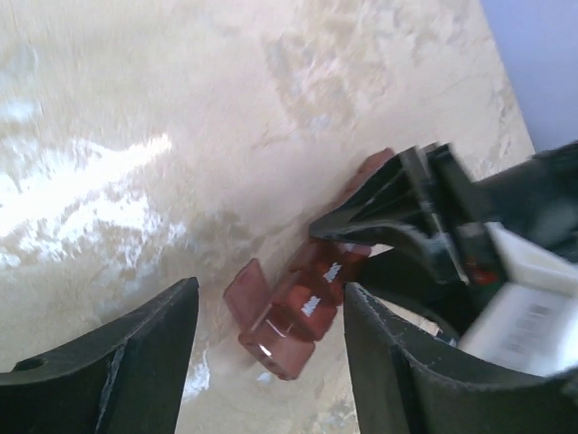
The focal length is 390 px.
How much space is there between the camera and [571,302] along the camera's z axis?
121mm

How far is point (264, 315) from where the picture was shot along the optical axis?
226 mm

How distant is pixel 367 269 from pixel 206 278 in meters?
0.109

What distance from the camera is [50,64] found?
0.199 m

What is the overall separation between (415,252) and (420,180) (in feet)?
0.134

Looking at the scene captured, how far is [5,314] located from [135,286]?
58 millimetres

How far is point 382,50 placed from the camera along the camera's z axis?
0.370m

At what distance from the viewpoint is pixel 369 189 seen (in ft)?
0.817

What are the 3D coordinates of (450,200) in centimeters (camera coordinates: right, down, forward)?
(8.0, -0.8, 19.2)

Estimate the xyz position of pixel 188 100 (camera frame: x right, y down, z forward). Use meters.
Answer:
(-0.063, -0.072, 0.243)

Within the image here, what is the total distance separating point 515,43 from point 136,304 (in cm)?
60.2

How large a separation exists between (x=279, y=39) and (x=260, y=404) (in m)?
0.257

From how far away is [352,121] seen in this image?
33.2 centimetres

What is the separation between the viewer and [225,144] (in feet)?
0.836

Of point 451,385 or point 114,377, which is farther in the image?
point 114,377

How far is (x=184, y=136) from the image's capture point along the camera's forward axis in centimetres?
23.8

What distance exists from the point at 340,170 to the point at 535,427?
0.924ft

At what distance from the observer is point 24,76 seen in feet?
0.629

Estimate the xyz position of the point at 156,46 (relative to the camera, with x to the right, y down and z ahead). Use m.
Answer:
(-0.080, -0.102, 0.235)

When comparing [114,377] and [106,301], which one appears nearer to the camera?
[114,377]

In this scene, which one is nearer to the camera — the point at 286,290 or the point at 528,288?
the point at 528,288

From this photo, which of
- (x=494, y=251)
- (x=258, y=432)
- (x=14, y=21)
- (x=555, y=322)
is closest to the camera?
(x=555, y=322)

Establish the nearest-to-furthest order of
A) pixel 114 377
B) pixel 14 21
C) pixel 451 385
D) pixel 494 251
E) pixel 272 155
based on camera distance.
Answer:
pixel 451 385 → pixel 114 377 → pixel 494 251 → pixel 14 21 → pixel 272 155
